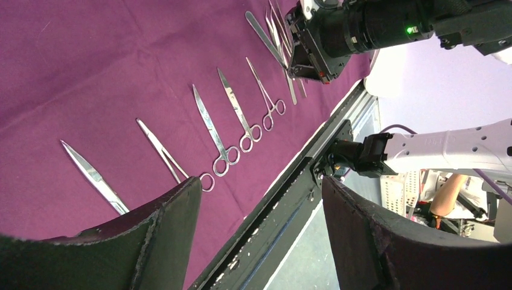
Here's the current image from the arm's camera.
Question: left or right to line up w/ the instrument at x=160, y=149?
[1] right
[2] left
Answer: 2

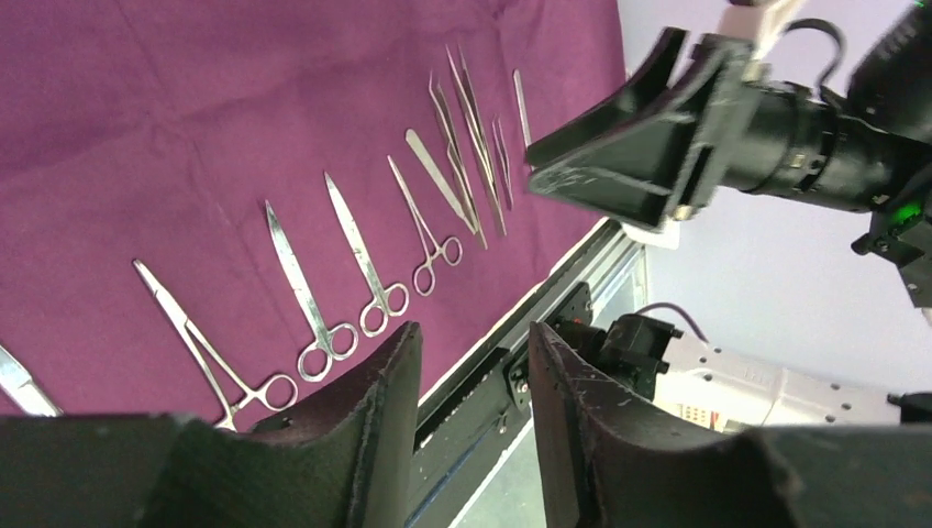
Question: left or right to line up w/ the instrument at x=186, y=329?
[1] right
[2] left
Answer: 2

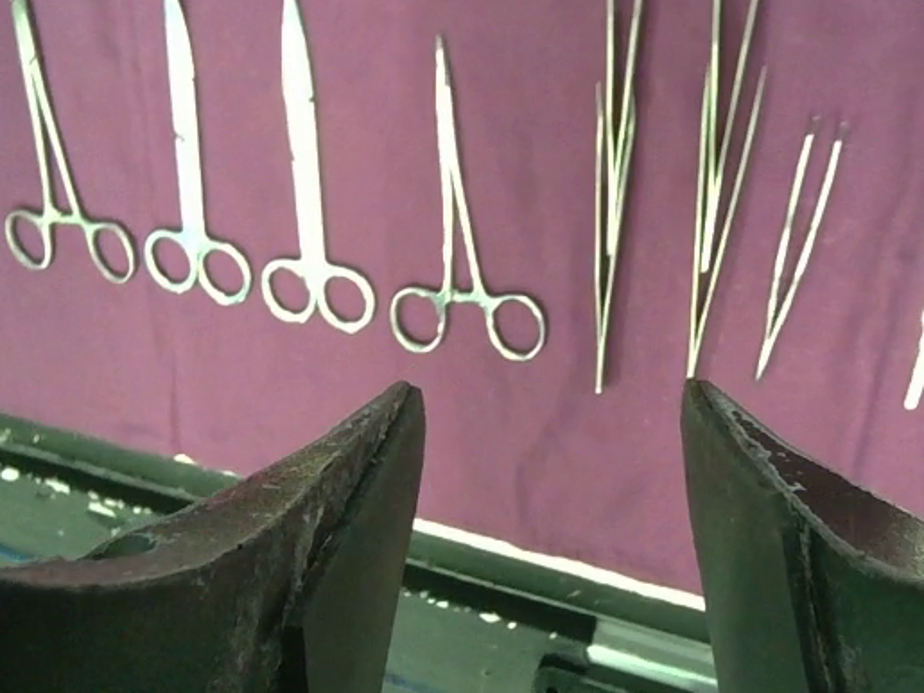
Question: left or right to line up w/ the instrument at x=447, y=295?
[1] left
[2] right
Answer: 1

